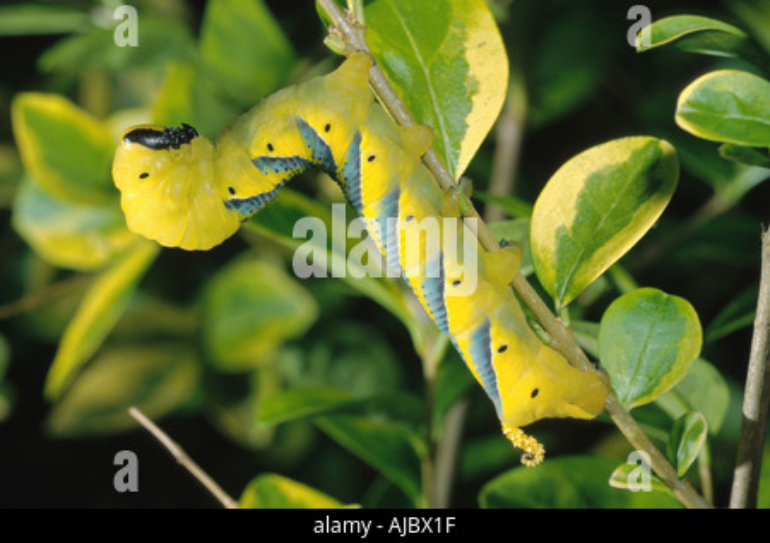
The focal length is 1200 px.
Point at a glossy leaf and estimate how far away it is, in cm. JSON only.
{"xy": [565, 487], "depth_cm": 22.6}
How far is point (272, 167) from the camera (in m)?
0.226
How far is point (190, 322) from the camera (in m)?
0.318
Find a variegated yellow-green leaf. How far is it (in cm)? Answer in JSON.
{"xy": [599, 211], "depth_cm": 19.6}
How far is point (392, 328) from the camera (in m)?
0.328
